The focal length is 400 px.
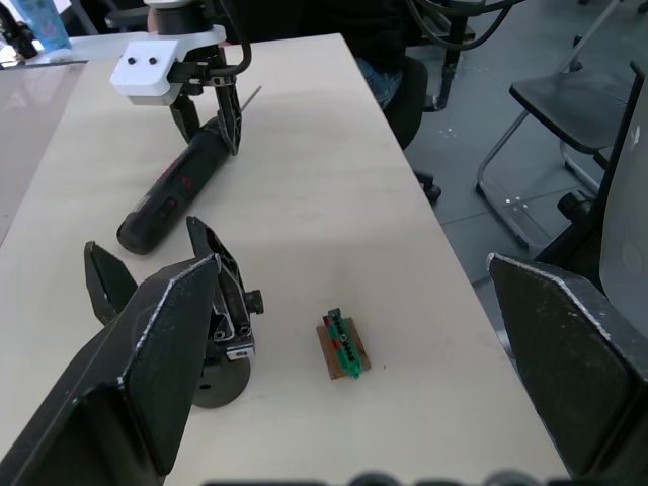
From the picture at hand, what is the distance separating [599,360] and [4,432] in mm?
334

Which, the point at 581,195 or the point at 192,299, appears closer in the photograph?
the point at 192,299

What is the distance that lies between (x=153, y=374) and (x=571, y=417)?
7.3cm

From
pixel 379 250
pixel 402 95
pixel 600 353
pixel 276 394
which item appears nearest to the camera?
pixel 600 353

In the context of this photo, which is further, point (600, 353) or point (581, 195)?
point (581, 195)

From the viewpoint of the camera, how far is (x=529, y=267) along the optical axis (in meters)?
0.083

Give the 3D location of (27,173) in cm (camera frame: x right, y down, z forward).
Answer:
(-32.8, -7.5, 43.5)

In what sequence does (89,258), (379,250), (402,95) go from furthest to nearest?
1. (402,95)
2. (379,250)
3. (89,258)

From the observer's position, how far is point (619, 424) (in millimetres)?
61

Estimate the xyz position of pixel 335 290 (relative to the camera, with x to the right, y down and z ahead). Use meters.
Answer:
(0.009, 0.038, 0.308)

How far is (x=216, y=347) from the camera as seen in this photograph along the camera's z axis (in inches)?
8.30

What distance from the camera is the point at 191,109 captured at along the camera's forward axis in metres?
0.383

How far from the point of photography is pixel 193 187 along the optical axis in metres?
0.362

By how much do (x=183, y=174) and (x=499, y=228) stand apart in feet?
3.801

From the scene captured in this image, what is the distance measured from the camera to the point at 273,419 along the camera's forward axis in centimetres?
24.8

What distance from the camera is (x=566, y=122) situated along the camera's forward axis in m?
1.004

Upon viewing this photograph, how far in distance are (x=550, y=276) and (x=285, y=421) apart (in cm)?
21.2

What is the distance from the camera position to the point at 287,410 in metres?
0.251

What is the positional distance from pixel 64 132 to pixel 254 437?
1.481ft

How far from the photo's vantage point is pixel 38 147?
46.9 cm

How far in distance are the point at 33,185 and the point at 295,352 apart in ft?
1.149

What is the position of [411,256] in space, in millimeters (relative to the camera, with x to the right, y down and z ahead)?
(71, 12, 325)

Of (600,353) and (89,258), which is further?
(89,258)
